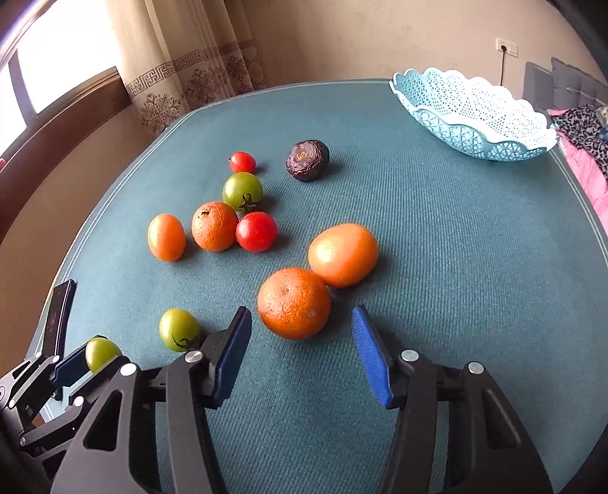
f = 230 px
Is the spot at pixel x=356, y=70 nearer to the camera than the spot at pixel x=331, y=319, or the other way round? Should be the spot at pixel x=331, y=319.
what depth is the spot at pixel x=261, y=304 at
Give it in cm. Around 11.9 centimeters.
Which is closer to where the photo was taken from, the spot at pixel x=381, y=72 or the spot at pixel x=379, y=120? I'd say the spot at pixel x=379, y=120.
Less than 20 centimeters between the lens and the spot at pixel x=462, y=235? yes
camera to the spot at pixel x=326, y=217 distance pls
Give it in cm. Its depth is about 17.9 centimeters.
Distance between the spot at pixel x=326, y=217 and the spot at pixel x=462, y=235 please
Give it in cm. It comes to 10.7 centimeters.
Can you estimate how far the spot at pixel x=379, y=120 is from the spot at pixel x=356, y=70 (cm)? About 120.4 centimeters apart.
